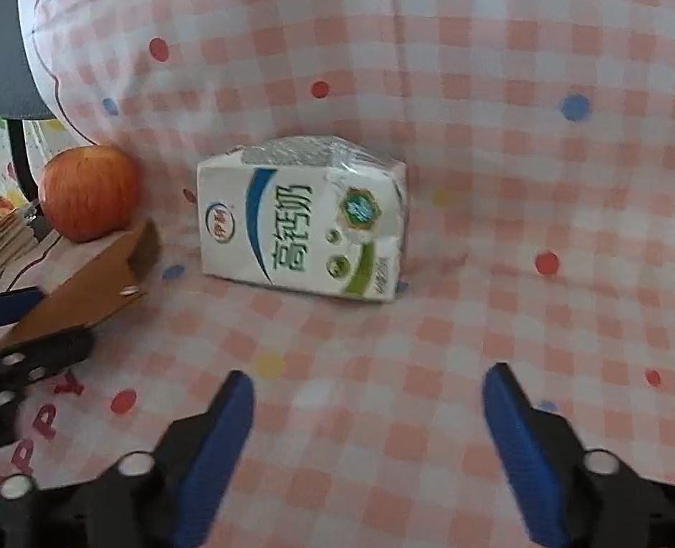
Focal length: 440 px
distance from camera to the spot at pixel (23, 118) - 31.0 cm.
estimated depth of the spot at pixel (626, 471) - 6.4 cm.
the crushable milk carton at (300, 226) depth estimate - 22.3 cm.
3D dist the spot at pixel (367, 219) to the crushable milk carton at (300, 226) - 3.5 cm.
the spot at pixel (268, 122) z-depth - 22.6 cm.
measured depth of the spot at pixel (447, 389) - 17.5 cm.
